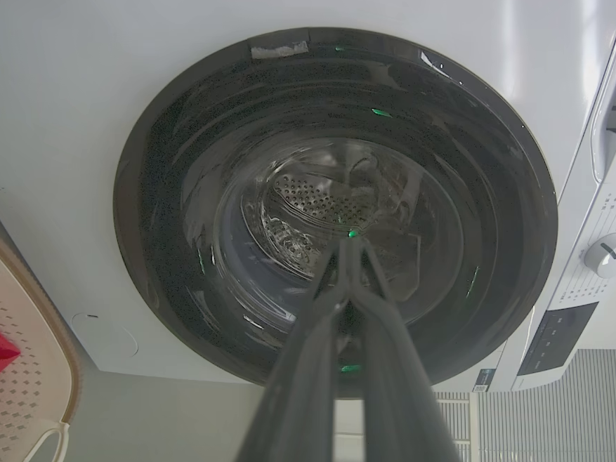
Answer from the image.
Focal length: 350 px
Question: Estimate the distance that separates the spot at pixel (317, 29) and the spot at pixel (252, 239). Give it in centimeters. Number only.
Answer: 28.8

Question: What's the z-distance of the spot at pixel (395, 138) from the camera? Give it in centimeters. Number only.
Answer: 34.1

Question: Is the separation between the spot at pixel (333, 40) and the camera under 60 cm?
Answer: Yes

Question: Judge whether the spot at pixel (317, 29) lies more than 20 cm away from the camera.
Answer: Yes

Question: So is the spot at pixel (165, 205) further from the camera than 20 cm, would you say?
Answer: Yes

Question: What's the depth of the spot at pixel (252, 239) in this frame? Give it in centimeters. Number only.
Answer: 49.5

